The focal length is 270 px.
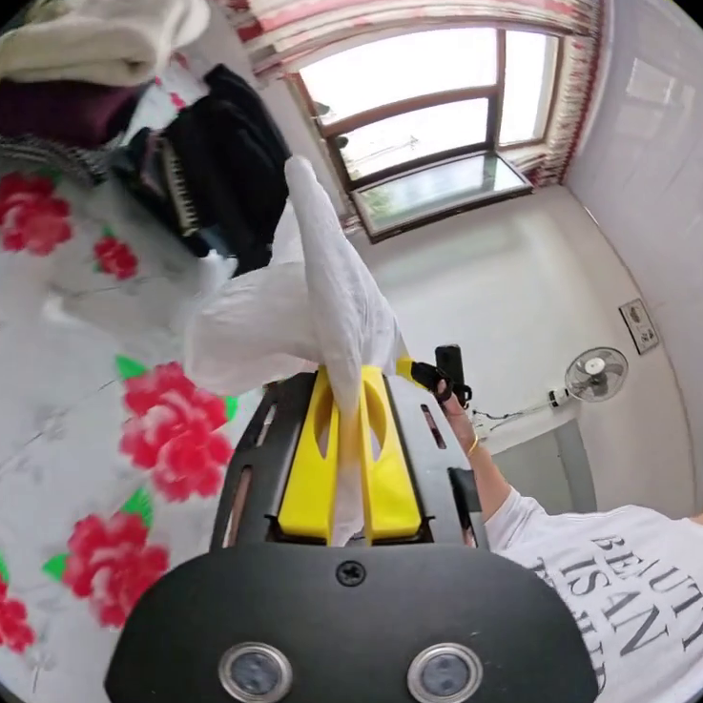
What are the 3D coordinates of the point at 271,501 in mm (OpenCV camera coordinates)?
(-22, 39, 63)

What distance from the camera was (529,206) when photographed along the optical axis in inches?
68.39

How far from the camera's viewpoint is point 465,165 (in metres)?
1.702

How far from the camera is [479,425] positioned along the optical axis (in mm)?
1629

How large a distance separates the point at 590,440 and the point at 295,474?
2.168 m

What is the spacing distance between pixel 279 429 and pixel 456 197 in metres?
2.150

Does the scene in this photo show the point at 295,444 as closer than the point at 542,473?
Yes

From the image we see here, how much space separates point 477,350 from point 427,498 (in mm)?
1866

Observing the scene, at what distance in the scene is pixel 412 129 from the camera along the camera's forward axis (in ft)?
4.885

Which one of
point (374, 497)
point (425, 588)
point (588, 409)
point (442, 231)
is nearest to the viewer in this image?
point (425, 588)

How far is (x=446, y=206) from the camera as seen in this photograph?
1.685 meters

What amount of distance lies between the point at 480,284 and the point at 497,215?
65.4 centimetres

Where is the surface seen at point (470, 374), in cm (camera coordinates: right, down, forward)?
(80.9, 15.0, 171.1)

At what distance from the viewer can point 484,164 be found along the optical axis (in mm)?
1646

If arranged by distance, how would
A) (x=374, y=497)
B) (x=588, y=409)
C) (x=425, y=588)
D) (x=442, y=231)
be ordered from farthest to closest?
(x=442, y=231)
(x=588, y=409)
(x=374, y=497)
(x=425, y=588)

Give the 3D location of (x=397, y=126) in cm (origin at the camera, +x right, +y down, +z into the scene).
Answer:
(30.1, -155.7, 146.5)

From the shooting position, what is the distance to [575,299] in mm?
1525

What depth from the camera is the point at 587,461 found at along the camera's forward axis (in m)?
1.324

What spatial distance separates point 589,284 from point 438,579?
7.706ft

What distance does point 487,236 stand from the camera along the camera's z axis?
1814mm

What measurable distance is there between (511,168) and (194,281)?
217.6 cm

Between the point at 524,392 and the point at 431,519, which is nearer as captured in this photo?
the point at 431,519

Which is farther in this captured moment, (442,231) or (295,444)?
(442,231)
